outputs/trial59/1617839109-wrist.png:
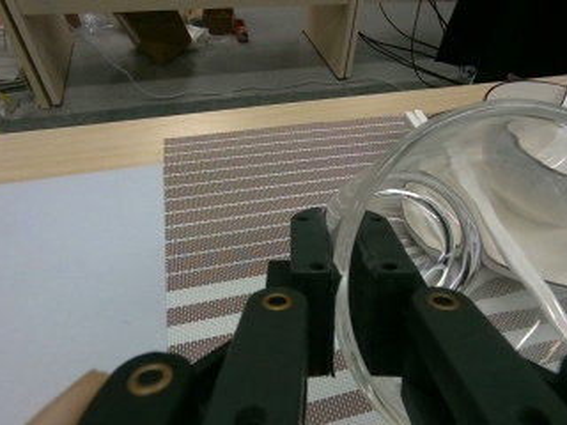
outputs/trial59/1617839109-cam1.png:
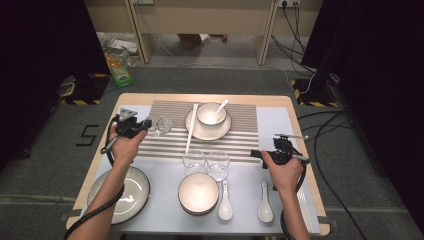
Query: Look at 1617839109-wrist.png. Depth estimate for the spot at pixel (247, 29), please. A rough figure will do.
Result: Approximately 7 ft
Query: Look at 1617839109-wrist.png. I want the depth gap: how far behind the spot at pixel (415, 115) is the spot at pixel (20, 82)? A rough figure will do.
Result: Approximately 4 ft
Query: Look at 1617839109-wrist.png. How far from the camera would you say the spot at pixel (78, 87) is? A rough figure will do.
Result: Approximately 5 ft
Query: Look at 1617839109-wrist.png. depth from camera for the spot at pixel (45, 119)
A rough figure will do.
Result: Approximately 5 ft
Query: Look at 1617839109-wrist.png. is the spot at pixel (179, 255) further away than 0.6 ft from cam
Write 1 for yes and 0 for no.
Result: 1
